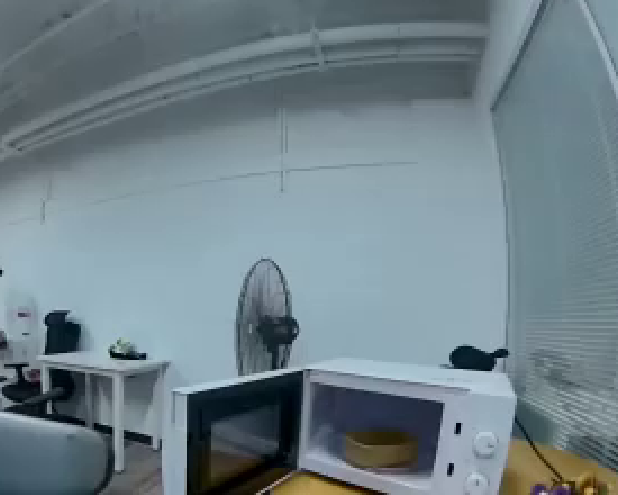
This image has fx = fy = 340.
I'd like to know the distance between the microwave located at column 459, row 433 and the point at column 73, row 320. (Unit: metres) Number only. Answer: 3.00
standing fan visible? Answer: Yes.
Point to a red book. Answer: No red book in view.
